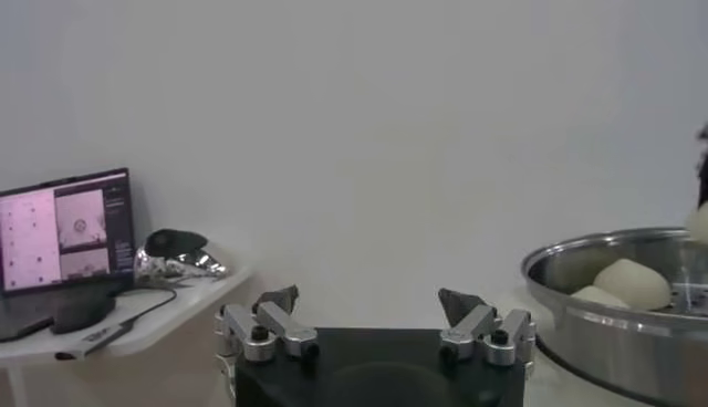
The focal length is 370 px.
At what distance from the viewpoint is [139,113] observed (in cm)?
82.3

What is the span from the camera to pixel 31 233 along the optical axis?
840 mm

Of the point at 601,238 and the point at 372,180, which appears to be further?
the point at 372,180

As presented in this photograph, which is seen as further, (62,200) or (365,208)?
(62,200)

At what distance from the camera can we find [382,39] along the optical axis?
725 mm

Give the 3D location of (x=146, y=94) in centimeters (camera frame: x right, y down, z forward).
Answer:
(-46.9, -25.9, 81.8)

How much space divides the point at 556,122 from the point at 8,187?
126.5 cm

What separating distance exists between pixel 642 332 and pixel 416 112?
54.2 centimetres

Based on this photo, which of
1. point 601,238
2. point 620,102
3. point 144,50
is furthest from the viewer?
point 144,50

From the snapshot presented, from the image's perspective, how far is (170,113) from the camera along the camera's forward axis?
0.810 meters

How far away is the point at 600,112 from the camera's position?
2.181 feet

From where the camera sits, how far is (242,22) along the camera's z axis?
772 mm

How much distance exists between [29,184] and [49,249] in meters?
0.192

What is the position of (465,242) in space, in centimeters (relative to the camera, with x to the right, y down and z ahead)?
(21.9, 6.6, 72.1)

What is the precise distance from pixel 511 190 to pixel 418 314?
0.306 metres

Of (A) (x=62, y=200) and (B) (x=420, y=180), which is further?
(A) (x=62, y=200)

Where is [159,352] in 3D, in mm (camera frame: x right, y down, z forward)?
(-460, 338, 858)

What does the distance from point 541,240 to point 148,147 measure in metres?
0.861

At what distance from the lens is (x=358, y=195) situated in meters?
0.750

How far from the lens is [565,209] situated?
68.7cm

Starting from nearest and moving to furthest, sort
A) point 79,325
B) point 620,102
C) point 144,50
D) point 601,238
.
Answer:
point 601,238
point 79,325
point 620,102
point 144,50

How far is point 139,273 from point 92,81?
47.1 centimetres

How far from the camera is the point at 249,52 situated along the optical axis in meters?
0.772
